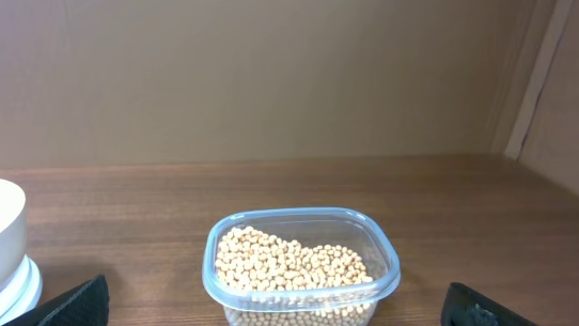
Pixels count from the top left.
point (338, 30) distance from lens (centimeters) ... 56.6
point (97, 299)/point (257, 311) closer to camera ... point (97, 299)
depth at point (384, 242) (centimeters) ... 30.6
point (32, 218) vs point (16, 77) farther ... point (16, 77)
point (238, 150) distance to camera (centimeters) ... 62.7
